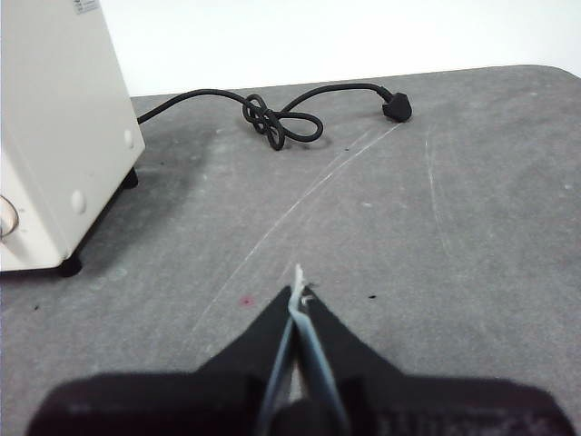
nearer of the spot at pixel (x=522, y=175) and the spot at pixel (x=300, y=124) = spot at pixel (x=522, y=175)
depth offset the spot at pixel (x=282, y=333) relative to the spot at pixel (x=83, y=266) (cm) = -24
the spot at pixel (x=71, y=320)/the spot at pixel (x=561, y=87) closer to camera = spot at pixel (x=71, y=320)
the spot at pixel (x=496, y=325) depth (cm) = 26
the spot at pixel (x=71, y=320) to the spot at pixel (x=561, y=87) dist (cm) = 67
